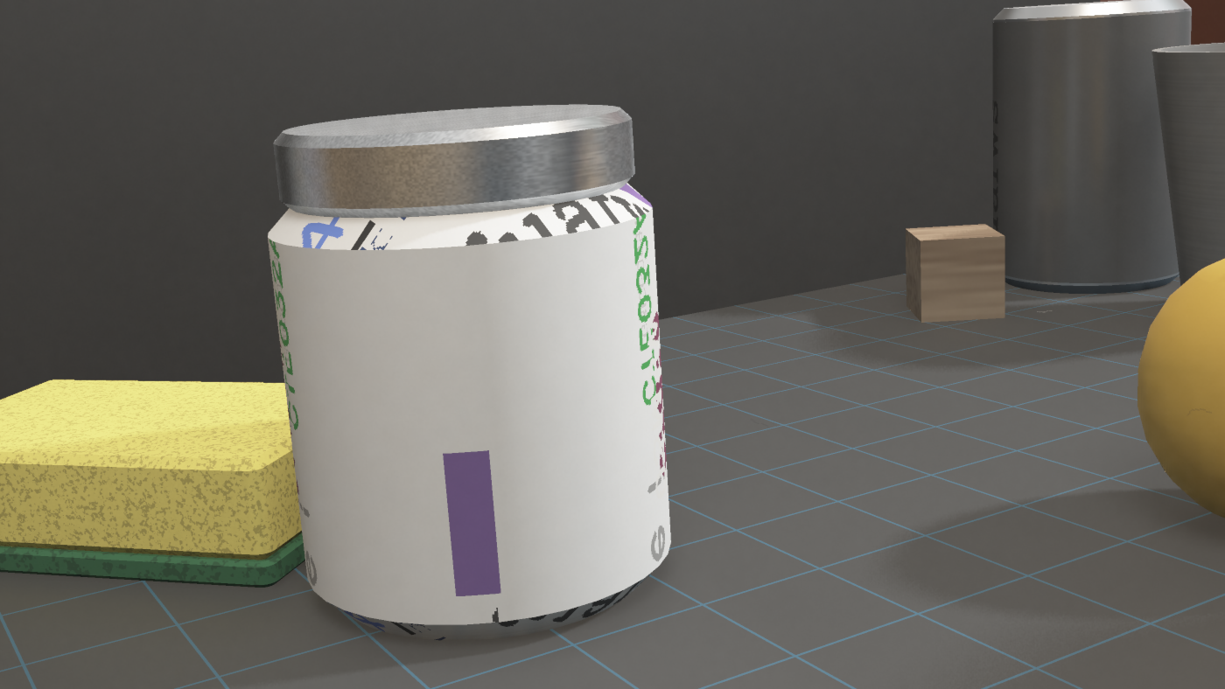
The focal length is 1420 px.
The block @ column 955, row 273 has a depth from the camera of 51.8 cm.
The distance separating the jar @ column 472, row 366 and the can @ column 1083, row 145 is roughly 35.5 cm.
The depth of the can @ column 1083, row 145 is 53.7 cm.
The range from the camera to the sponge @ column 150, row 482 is 30.9 cm.
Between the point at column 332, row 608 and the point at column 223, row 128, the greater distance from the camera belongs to the point at column 223, row 128.
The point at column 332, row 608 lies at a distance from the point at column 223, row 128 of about 52.1 cm.
